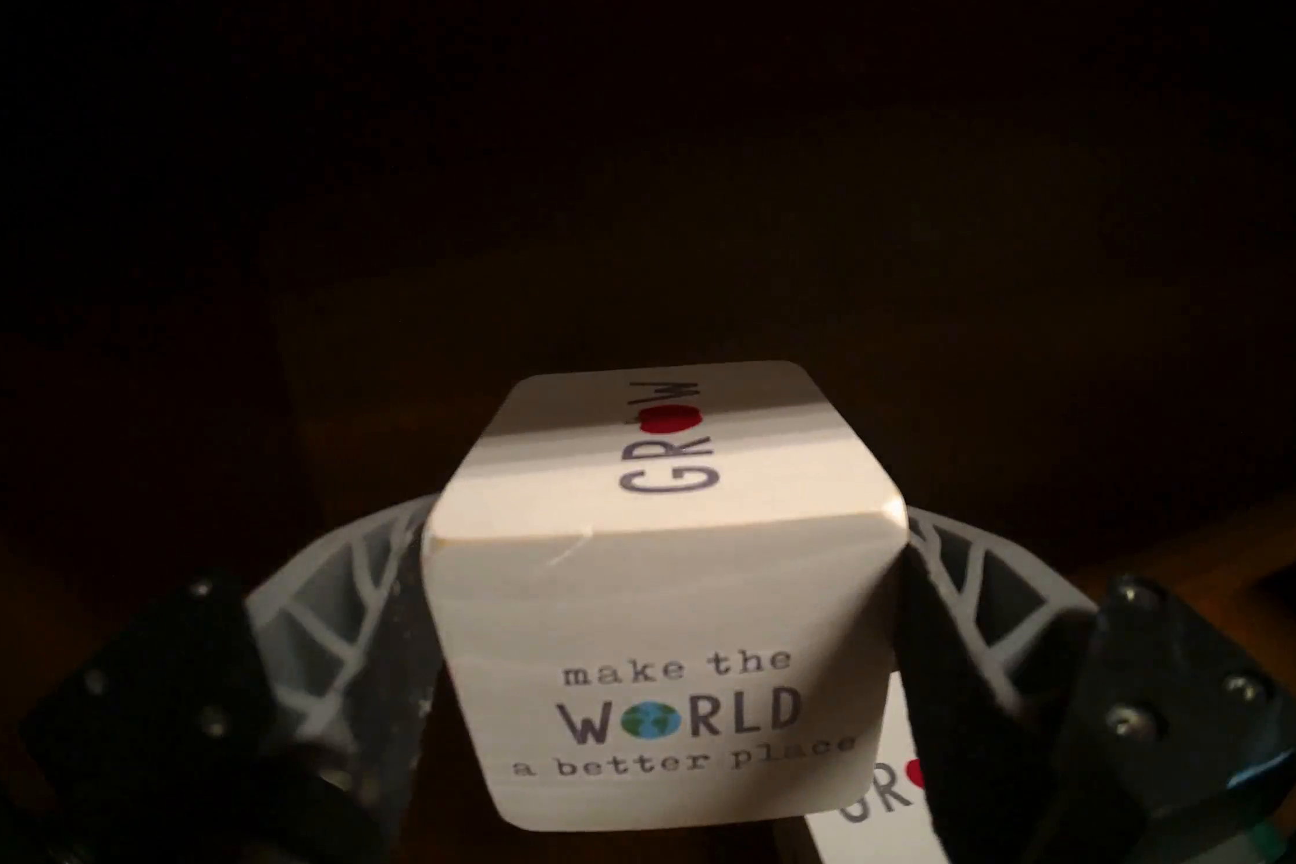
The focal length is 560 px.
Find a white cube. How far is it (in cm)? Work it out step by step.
Position in the image: (659, 550)
Opposite edges: (433, 611), (894, 583)
Size in pixels = √((894 − 433)² + (611 − 583)²) = 462 px
Real size ≈ 7.0 cm
Depth = focal length × real size / size in pixels = 560 × 7.0 / 462 = 8.5 cm
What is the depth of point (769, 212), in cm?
31.3
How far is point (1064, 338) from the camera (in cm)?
33.8
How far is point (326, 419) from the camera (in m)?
0.32
